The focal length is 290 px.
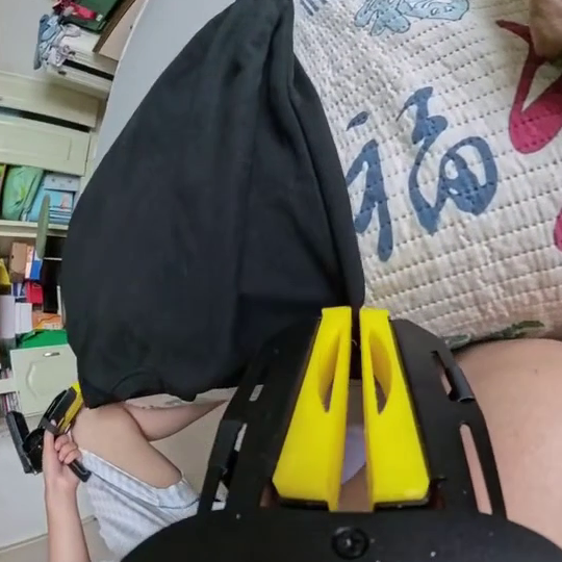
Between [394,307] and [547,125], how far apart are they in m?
0.14

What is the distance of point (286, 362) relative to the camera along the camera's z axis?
0.09 meters

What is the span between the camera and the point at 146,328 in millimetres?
272

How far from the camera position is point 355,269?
6.38 inches

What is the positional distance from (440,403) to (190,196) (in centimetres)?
23.0

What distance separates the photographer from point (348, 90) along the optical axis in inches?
7.34

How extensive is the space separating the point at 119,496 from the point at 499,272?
54.0cm

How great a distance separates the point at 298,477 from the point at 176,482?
1.561ft

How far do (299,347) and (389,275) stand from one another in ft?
0.29

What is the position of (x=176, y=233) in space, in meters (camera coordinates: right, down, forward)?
(-0.090, -0.041, 0.249)

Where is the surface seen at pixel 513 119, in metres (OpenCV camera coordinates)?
(0.114, -0.092, 0.110)

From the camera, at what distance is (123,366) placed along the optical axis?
31.5 cm

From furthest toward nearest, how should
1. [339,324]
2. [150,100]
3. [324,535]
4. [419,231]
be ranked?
1. [150,100]
2. [419,231]
3. [339,324]
4. [324,535]

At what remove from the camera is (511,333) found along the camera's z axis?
5.81 inches

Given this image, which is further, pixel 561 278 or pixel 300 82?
pixel 300 82

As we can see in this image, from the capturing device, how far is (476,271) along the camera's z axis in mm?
132

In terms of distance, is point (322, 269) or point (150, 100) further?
point (150, 100)

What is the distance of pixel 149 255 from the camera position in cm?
26.9

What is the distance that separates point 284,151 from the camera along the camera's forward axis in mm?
192

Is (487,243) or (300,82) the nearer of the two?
(487,243)

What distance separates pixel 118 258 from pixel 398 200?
28.3 centimetres

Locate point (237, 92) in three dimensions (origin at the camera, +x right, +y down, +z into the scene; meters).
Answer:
(-0.040, -0.145, 0.209)

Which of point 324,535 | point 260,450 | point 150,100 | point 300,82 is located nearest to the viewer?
point 324,535
